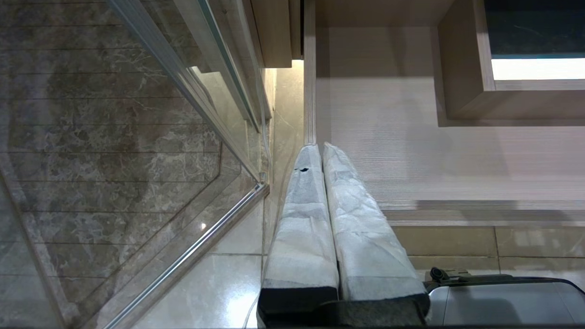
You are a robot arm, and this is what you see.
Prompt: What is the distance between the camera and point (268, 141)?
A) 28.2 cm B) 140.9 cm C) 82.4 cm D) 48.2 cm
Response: C) 82.4 cm

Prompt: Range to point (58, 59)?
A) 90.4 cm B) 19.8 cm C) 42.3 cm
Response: A) 90.4 cm

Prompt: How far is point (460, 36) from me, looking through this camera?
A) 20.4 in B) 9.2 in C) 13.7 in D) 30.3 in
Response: A) 20.4 in

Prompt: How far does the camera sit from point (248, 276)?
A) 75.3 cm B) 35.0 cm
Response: A) 75.3 cm

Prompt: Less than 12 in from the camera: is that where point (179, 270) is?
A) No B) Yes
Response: A) No

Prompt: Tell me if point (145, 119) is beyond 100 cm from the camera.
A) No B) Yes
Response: A) No

